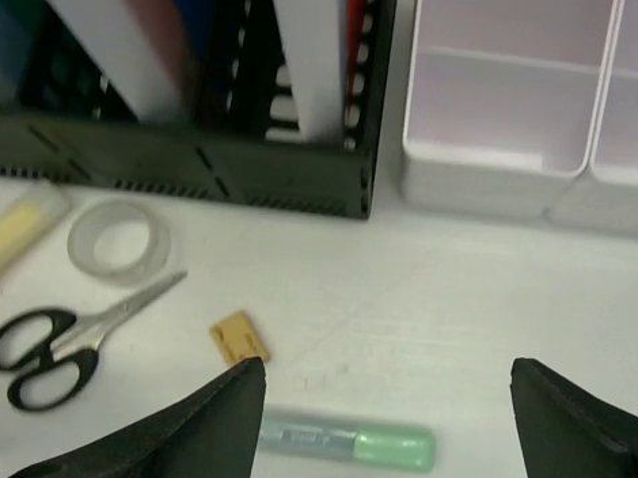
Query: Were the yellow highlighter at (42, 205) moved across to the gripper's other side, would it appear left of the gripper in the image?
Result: no
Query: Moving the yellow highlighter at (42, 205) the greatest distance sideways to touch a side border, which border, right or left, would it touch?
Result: right
